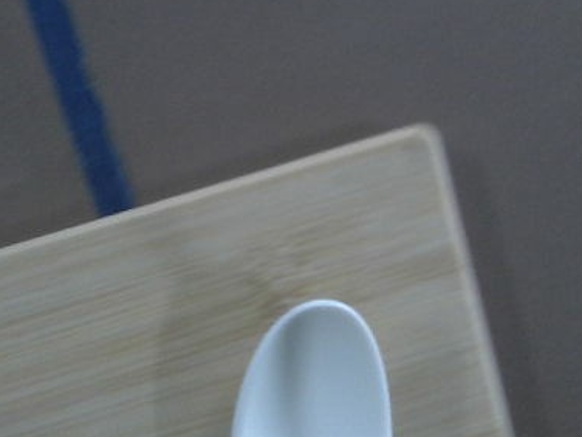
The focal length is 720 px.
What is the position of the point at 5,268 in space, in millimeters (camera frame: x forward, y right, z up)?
(160, -64, -11)

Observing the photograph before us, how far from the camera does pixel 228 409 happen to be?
0.535 ft

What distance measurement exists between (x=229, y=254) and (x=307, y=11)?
0.064 meters

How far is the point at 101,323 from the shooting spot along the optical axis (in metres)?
0.161

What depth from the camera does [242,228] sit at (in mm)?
164

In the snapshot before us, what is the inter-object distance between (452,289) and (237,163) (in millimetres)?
59

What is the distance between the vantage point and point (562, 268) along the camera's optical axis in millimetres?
181

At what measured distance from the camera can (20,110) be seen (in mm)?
173

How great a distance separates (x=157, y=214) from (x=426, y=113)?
71 mm

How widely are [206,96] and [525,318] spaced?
96mm

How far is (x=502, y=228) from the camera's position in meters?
0.180

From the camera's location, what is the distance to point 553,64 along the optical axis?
18.3 cm

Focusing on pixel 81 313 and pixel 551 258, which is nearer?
pixel 81 313

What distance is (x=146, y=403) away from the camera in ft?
0.530

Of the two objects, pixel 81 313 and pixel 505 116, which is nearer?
pixel 81 313

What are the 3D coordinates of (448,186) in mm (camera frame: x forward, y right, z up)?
(170, 37, 7)

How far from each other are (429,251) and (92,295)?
7.8 cm

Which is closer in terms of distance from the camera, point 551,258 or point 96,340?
point 96,340

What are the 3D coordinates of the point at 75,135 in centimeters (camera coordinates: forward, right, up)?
(17.4, -5.2, 2.0)

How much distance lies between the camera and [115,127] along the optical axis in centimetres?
17.4
